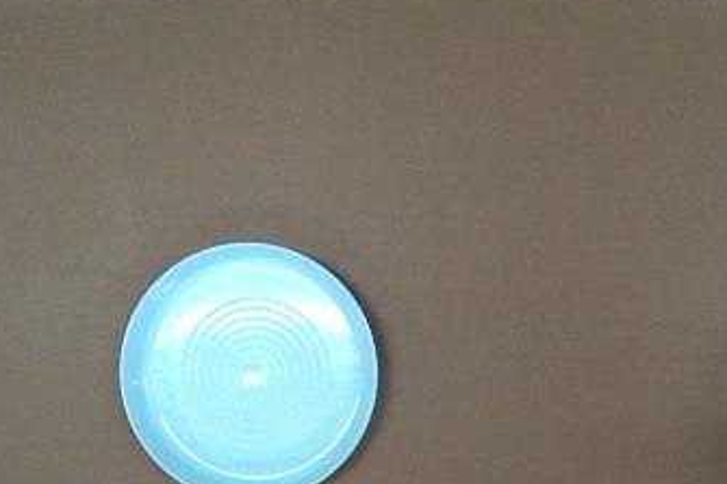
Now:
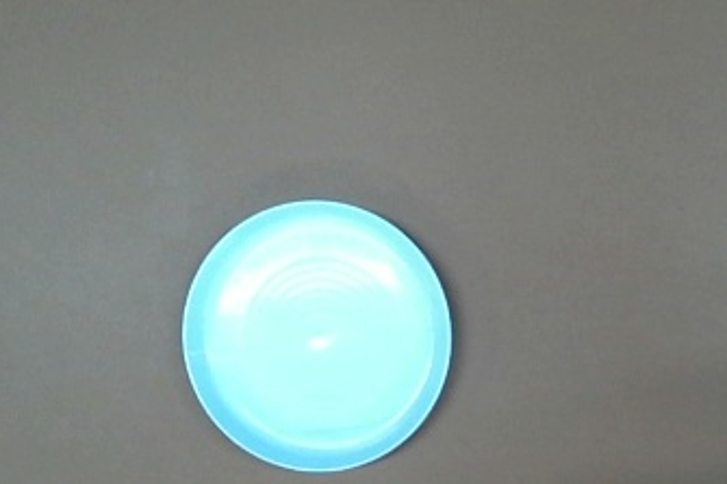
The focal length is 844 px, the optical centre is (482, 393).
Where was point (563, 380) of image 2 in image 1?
[486, 423]
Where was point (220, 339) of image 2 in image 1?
[157, 371]
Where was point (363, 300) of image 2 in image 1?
[296, 339]
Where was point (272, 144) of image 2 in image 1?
[216, 187]
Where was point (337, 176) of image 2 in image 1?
[277, 220]
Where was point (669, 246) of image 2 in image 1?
[591, 298]
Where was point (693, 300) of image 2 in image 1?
[613, 351]
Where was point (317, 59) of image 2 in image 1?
[263, 109]
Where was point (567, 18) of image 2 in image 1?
[500, 81]
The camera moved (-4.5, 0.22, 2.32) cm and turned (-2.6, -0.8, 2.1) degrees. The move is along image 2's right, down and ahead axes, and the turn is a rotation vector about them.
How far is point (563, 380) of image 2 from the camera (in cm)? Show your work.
In image 1: (486, 423)
Lens distortion: small
Without the rotation = (486, 423) rotated by (2.6, 0.8, -2.1) degrees = (498, 384)
Shift in x = 498 − 563 = -65 px
Pixels from centre = 498 − 482 = 16 px
Depth = (focal length × move right − pixels from centre × move ahead) ÷ shift = (844 × (-4.5) − 16 × 2.32) ÷ (-65) = (-3798 − 37.12) ÷ (-65) = -3835.12 ÷ (-65) = 59.0 cm
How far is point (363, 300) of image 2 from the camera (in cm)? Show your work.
In image 1: (296, 339)
Lens distortion: small
Without the rotation = (296, 339) rotated by (2.6, 0.8, -2.1) degrees = (305, 307)
Shift in x = 305 − 363 = -58 px
Pixels from centre = 305 − 482 = -177 px
Depth = (focal length × move right − pixels from centre × move ahead) ÷ shift = (844 × (-4.5) − (-177) × 2.32) ÷ (-58) = (-3798 − (-410.64)) ÷ (-58) = -3387.36 ÷ (-58) = 58.4 cm
